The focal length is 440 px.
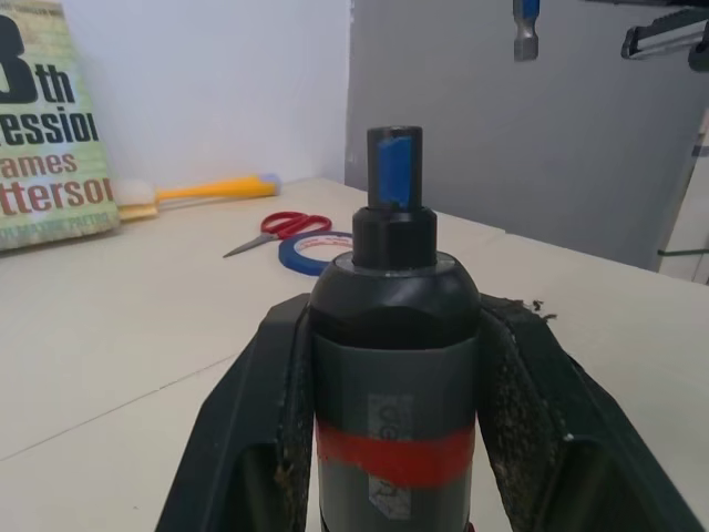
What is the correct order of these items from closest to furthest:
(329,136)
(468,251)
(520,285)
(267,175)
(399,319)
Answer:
(399,319)
(520,285)
(468,251)
(267,175)
(329,136)

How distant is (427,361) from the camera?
7.5 centimetres

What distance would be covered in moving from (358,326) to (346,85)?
2.500 ft

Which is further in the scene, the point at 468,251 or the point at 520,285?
the point at 468,251

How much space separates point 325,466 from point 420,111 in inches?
26.06

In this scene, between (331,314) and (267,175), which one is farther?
(267,175)

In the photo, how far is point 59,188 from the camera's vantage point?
1.475ft

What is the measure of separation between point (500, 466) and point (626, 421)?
23 millimetres

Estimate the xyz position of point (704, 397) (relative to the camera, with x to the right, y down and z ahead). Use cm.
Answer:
(21.5, 7.7, 26.4)

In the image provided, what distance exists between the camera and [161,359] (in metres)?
0.273

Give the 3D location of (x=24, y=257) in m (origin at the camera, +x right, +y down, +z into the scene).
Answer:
(-0.316, -0.014, 0.414)

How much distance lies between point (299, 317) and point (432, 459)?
0.116ft

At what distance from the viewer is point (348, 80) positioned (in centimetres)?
75.6

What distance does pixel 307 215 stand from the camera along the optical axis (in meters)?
0.549

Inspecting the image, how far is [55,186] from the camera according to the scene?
17.63 inches

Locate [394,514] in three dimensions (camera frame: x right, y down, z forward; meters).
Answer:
(0.008, 0.046, 0.082)

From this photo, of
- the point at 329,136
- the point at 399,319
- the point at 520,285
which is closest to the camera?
the point at 399,319

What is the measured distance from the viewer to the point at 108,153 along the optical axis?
0.519m

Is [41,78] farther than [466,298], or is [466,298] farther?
[41,78]

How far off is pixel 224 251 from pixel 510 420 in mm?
419

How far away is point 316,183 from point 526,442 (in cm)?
69.4

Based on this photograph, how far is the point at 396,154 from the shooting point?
0.076 m

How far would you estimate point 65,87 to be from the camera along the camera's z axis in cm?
45.2
